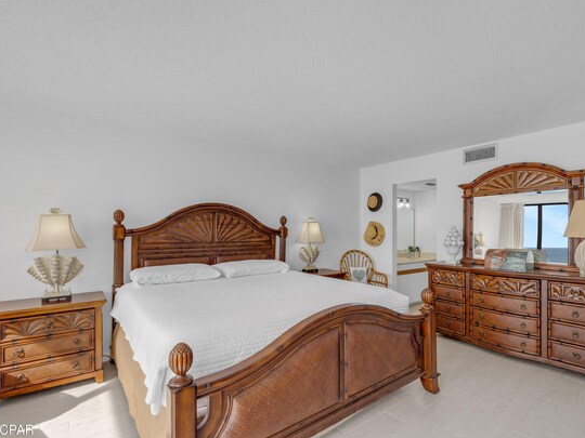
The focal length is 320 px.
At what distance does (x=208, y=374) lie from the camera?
1.63 m

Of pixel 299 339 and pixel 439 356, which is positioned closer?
pixel 299 339

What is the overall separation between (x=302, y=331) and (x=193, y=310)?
773 mm

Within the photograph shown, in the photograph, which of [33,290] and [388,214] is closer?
[33,290]

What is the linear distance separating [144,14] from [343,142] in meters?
2.70

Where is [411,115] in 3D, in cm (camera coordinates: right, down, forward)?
(113, -98, 300)

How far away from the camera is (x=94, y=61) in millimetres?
2112

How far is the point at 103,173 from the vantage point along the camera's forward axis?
11.0ft

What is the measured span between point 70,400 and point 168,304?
121cm

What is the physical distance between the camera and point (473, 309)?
349 centimetres

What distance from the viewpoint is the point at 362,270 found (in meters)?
4.89

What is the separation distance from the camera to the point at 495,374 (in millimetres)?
2918

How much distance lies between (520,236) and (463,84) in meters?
2.15

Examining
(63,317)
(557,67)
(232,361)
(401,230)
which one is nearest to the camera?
(232,361)

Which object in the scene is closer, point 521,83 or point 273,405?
point 273,405

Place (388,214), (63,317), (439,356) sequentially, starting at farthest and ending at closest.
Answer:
1. (388,214)
2. (439,356)
3. (63,317)

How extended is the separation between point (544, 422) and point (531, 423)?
0.32 ft

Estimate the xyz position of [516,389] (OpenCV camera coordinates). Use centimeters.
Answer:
(188, 144, 263)

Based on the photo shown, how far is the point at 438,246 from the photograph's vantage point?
14.6 feet

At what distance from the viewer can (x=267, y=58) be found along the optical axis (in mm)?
2049

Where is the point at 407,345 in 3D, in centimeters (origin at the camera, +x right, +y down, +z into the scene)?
(92, 100, 251)

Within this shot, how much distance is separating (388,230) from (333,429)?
3448mm

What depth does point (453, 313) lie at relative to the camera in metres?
3.70
